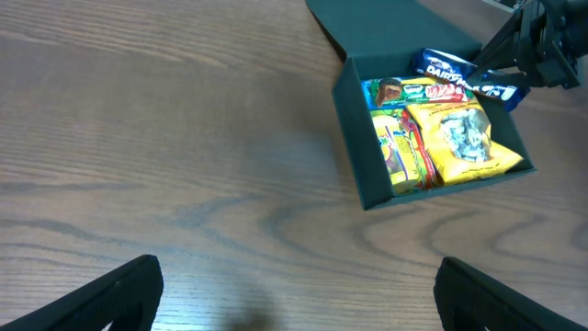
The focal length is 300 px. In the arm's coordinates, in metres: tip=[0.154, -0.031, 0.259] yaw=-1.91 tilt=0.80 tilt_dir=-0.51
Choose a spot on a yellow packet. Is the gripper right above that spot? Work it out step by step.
Yellow packet: pixel (469, 157)
Where the gripper would land: (255, 267)
Gap right in the picture: about 0.255 m
Gap up in the picture: about 0.131 m
Picture right, in the arm's axes = (cos(yaw), sin(yaw)) = (cos(-1.91), sin(-1.91)) = (-0.333, -0.943)
Picture up, in the arm's axes = (-sin(yaw), cos(yaw)) = (0.943, -0.333)
Move = gap right * picture right + gap up * picture up = 0.255 * (-0.333, -0.943) + 0.131 * (0.943, -0.333) = (0.039, -0.284) m
Goal = tip + move = (0.154, -0.031) + (0.039, -0.284) = (0.193, -0.315) m
Length of the move = sqrt(0.039^2 + (-0.284)^2) = 0.287 m
Lined up (within 0.02 m)? 0.287 >= 0.02, so no
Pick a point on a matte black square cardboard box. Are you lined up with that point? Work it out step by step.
Matte black square cardboard box: pixel (378, 30)
Where the gripper would land: (255, 267)
Gap right in the picture: about 0.159 m
Gap up in the picture: about 0.325 m
Picture right, in the arm's axes = (cos(yaw), sin(yaw)) = (cos(-1.91), sin(-1.91)) = (-0.333, -0.943)
Picture up, in the arm's axes = (-sin(yaw), cos(yaw)) = (0.943, -0.333)
Move = gap right * picture right + gap up * picture up = 0.159 * (-0.333, -0.943) + 0.325 * (0.943, -0.333) = (0.254, -0.258) m
Goal = tip + move = (0.154, -0.031) + (0.254, -0.258) = (0.408, -0.289) m
Length of the move = sqrt(0.254^2 + (-0.258)^2) = 0.362 m
Lined up (within 0.02 m)? 0.362 >= 0.02, so no
